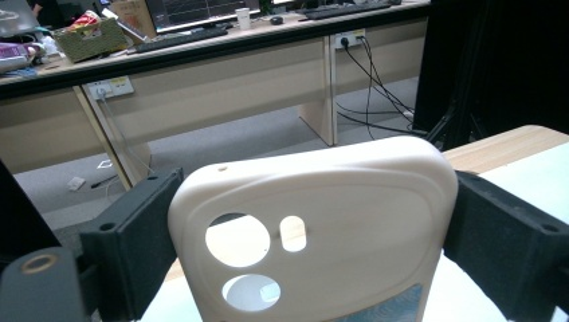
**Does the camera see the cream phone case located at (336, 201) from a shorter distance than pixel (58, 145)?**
Yes

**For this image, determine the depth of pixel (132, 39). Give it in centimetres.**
146.8 centimetres

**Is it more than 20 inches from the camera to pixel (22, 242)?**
Yes

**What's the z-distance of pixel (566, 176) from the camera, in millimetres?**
421 millimetres

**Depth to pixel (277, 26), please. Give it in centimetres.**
148.2 centimetres

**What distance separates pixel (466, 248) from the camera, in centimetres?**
8.2 centimetres

